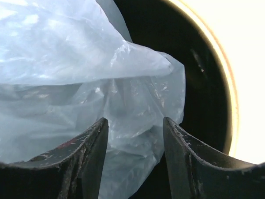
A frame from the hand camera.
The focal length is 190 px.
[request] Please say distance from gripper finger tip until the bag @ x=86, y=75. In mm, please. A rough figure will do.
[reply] 59
